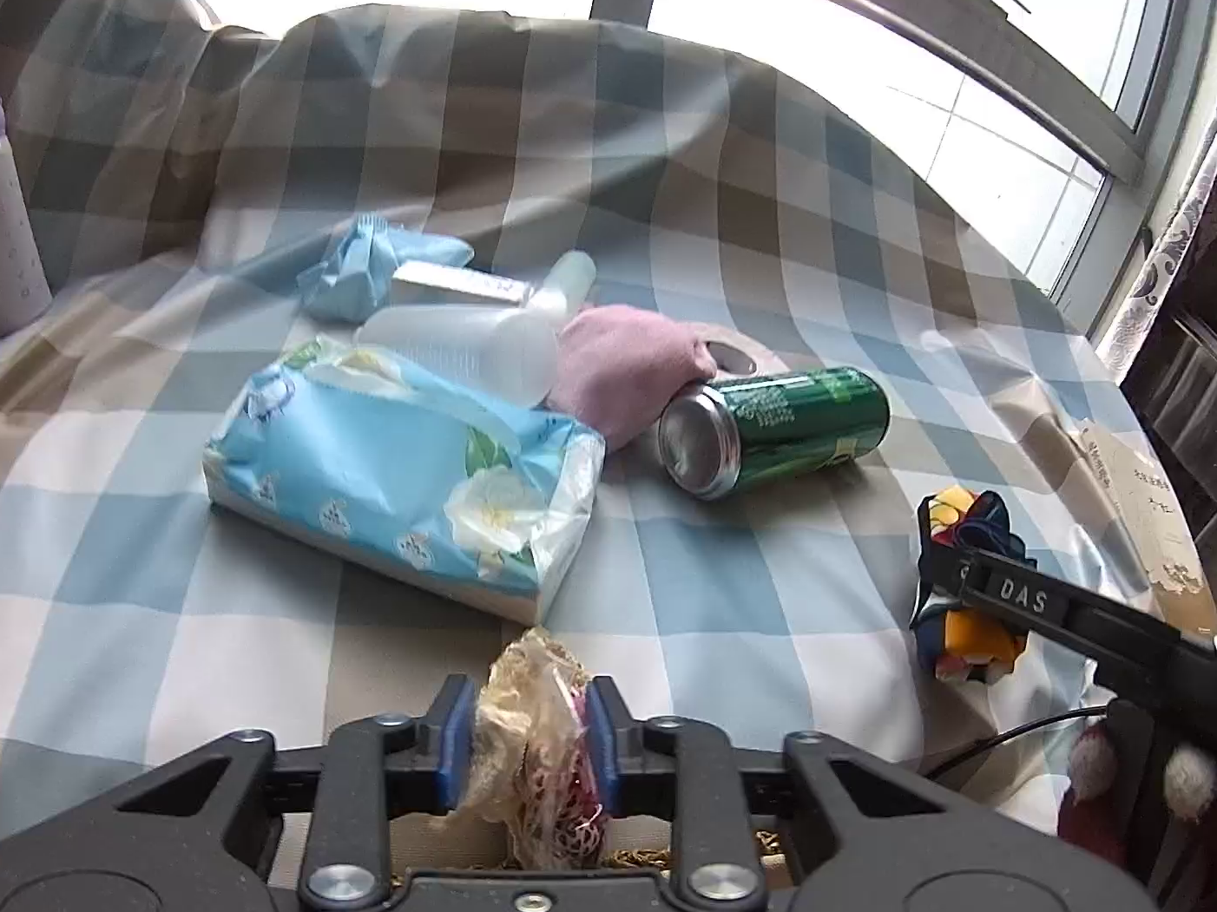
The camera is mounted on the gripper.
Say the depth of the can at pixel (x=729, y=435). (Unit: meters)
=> About 0.274 meters.
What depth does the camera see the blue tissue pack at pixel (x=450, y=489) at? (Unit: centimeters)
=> About 21.9 centimeters.
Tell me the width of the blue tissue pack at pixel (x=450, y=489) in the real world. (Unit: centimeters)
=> About 7.4 centimeters.
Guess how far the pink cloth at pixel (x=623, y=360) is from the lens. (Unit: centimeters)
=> About 29.0 centimeters.
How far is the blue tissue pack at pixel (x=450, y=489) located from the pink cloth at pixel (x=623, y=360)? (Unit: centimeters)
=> About 12.0 centimeters.
